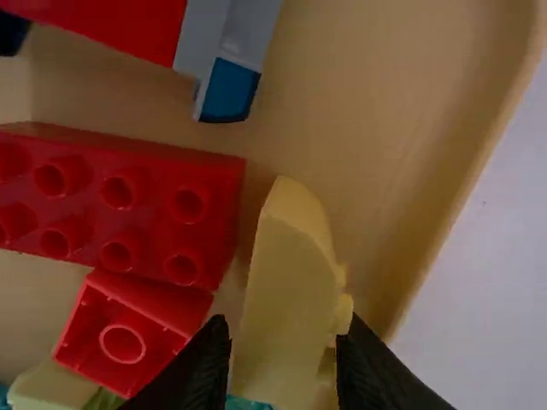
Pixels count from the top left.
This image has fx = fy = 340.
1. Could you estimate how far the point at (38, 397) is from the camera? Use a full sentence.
The z-distance from the camera to the point at (38, 397) is 8.9 centimeters.
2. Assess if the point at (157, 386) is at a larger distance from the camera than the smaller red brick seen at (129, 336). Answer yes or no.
no
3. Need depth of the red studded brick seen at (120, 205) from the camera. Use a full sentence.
Seen from the camera, the red studded brick seen at (120, 205) lies at a depth of 7.8 centimeters.
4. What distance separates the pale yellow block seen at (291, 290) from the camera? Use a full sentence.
The range from the camera to the pale yellow block seen at (291, 290) is 7.3 centimeters.
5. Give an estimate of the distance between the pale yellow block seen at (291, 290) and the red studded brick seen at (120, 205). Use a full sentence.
The 3D distance between the pale yellow block seen at (291, 290) and the red studded brick seen at (120, 205) comes to 4.4 centimeters.
